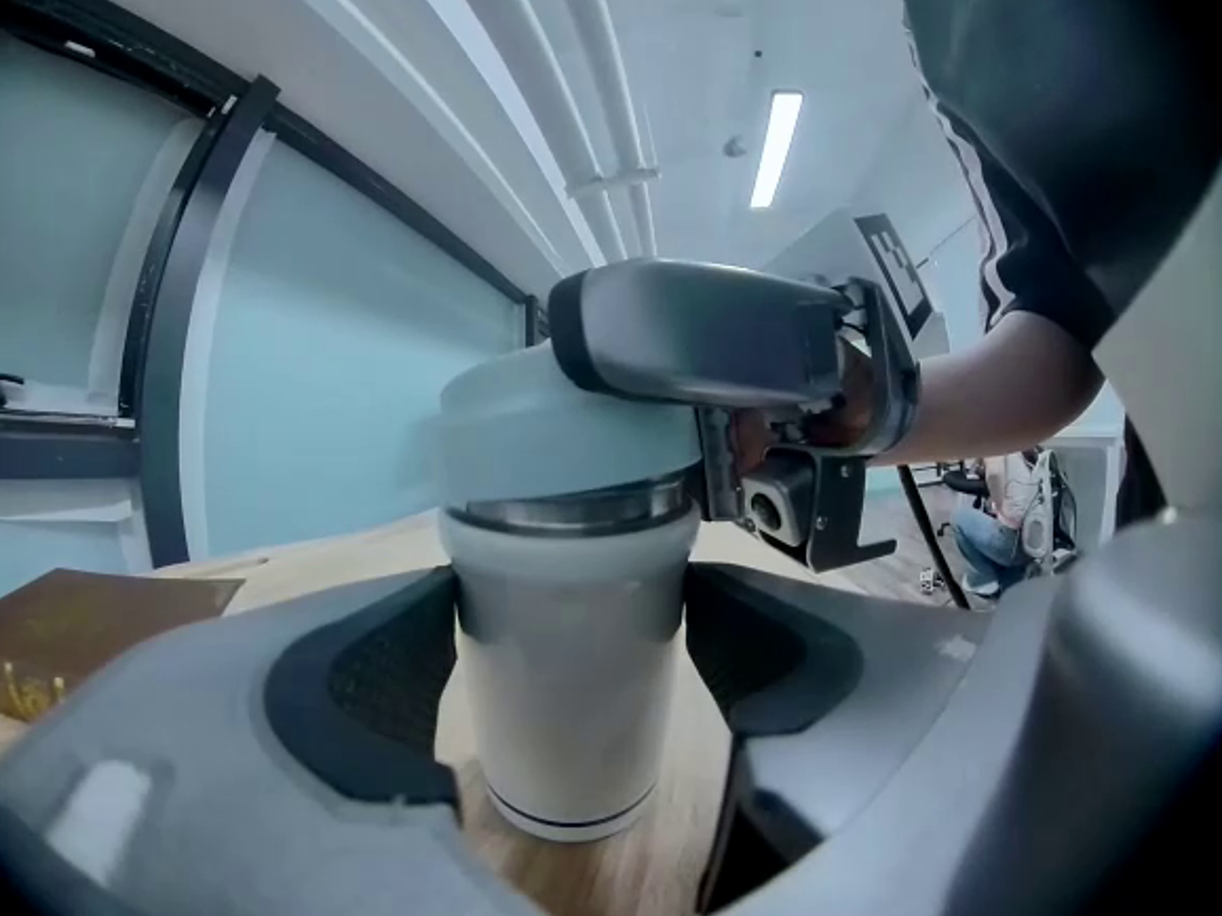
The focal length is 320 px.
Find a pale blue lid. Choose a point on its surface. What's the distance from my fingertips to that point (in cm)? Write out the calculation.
Where the fingertips would meet: at (590, 563), depth ~ 11.0 cm
Pale blue lid: at (522, 431), depth ~ 5.2 cm
Forward = object depth - fingertip depth = 5.2 - 11.0 = -5.8 cm
Right of the fingertips ~ -1.6 cm
Down from the fingertips ~ -5.1 cm
Distance = sqrt(forward**2 + right**2 + down**2) = sqrt((-5.8)**2 + (-1.6)**2 + (-5.1)**2) = 7.9 cm
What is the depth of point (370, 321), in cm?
95.9
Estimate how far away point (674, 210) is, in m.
3.03
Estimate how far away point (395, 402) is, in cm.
106.8
